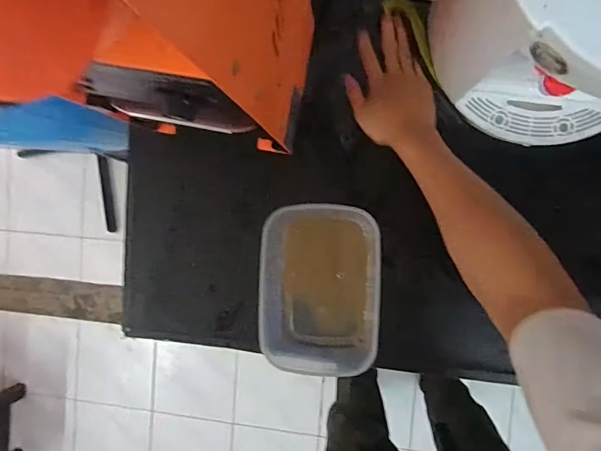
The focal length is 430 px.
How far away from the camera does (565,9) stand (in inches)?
10.43

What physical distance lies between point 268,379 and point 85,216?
2.908 feet

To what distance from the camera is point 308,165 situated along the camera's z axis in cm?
61.0

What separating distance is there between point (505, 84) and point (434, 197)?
0.644ft

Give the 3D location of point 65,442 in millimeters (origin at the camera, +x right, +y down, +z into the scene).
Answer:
(-878, 812, 1632)

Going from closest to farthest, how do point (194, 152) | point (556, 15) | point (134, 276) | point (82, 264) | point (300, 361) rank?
point (556, 15)
point (300, 361)
point (194, 152)
point (134, 276)
point (82, 264)

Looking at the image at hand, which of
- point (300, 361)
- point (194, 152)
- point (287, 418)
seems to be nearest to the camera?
point (300, 361)

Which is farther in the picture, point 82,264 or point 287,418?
point 82,264

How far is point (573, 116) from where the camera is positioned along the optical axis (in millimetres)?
536

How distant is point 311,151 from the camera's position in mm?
607

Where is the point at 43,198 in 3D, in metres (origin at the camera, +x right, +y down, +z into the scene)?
(-0.950, -0.101, 1.623)

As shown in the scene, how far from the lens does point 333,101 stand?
0.594 meters

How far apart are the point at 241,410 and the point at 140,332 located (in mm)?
951

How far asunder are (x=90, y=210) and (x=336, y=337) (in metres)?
1.305

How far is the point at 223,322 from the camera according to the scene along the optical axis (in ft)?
2.036

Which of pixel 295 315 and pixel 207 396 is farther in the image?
pixel 207 396

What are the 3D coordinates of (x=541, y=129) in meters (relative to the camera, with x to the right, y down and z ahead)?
(0.312, -0.124, 0.546)

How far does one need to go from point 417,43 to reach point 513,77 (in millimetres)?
131

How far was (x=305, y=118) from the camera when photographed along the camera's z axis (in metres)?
0.597

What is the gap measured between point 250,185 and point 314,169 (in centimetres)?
9.3

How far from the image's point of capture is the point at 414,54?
22.27 inches

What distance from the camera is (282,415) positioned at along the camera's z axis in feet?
4.734

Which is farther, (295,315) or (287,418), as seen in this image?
(287,418)
